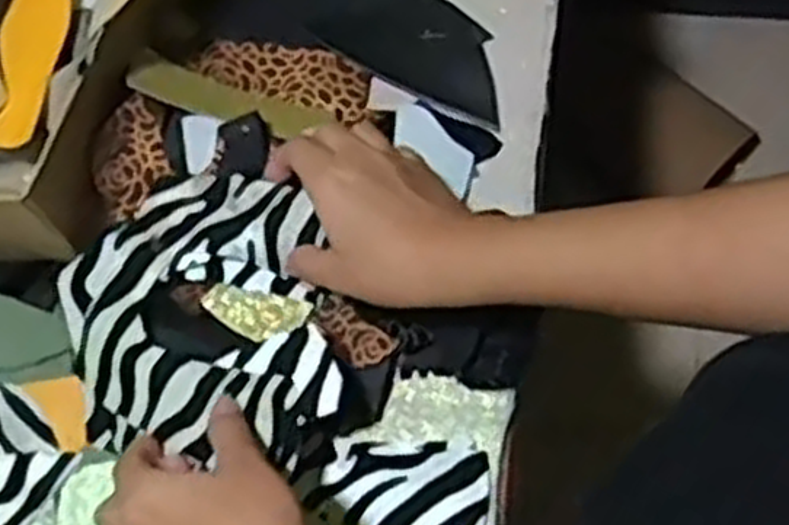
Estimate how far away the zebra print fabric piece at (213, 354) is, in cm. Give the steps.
Edge pixels: (202, 176), (202, 460)
Actual size ≈ 14.6 cm
Apparent size = 460 - 176 = 284 px
Focal length ≈ 1110 px
Depth = focal length · actual size / apparent size = 1110 · 14.6 / 284 = 57.1 cm
